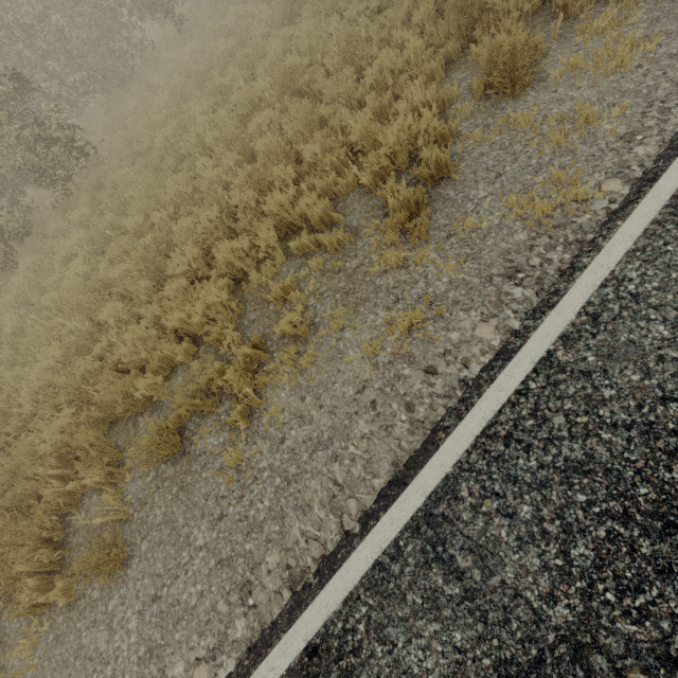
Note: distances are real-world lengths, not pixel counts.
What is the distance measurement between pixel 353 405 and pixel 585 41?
5.60 metres

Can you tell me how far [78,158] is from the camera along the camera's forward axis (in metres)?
9.95

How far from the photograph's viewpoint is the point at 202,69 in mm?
10383

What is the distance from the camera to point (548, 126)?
13.5ft

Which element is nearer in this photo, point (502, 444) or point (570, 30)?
point (502, 444)

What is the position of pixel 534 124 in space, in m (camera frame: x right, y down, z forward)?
(2.35, -2.58, 4.08)

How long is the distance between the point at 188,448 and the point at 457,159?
16.7 ft

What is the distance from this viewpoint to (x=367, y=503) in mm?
2971

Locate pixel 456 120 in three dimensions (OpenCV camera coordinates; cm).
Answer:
(169, -315, 489)

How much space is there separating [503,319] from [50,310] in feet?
30.7

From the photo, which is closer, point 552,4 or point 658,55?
point 658,55

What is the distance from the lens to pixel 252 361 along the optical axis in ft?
14.0

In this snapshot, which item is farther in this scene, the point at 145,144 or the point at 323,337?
the point at 145,144

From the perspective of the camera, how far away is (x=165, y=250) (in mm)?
6301

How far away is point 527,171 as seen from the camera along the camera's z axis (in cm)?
395

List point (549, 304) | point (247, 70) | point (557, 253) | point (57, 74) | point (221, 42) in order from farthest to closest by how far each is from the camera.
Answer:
point (57, 74) > point (221, 42) > point (247, 70) > point (557, 253) > point (549, 304)

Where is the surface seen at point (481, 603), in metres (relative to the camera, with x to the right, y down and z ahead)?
(0.94, 1.75, 2.24)

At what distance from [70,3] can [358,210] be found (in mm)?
15810

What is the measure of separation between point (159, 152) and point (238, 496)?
30.4 ft

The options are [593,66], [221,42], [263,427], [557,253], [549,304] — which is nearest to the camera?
[549,304]

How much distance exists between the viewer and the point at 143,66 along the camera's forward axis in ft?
47.1

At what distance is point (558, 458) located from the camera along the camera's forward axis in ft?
7.98

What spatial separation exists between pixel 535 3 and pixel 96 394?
8703 mm
